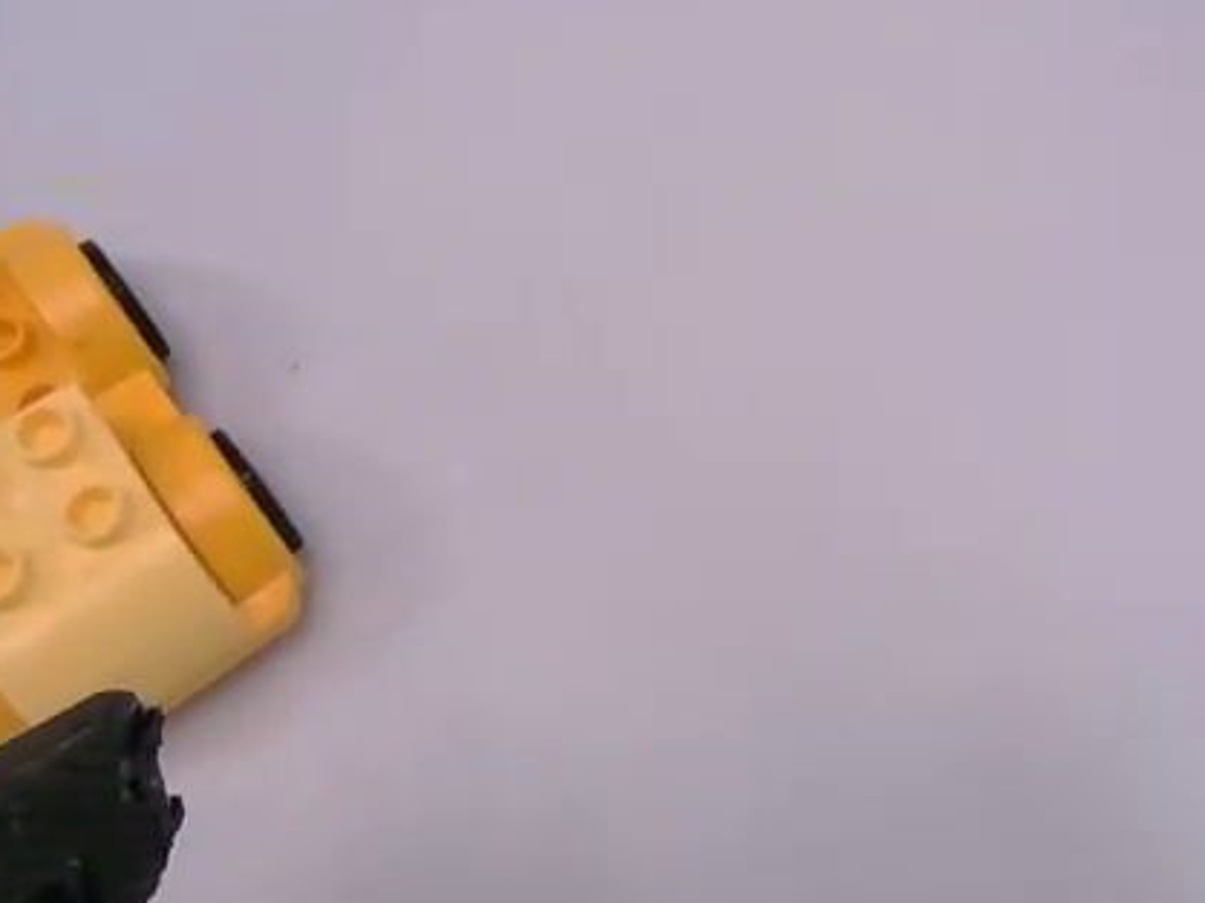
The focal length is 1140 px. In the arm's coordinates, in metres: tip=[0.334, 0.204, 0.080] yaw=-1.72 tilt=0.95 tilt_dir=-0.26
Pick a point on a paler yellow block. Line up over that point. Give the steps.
Paler yellow block: at (82, 555)
Going straight down, the gripper lands at: (617, 848)
Offset right in the image ≈ -0.087 m
Offset up in the image ≈ 0.038 m
Image right, in the arm's axes = (cos(yaw), sin(yaw)) = (cos(-1.72), sin(-1.72)) = (-0.149, -0.989)
Image up, in the arm's axes = (-sin(yaw), cos(yaw)) = (0.989, -0.149)
Move = offset right × image right + offset up × image up = -0.087 × (-0.149, -0.989) + 0.038 × (0.989, -0.149) = (0.051, 0.080) m
Target = tip + move = (0.334, 0.204) + (0.051, 0.080) = (0.385, 0.284) m
Distance to move = √(0.051² + 0.080²) = 0.095 m
Already lined up (within 0.02 m)? 0.095 ≥ 0.02, so no
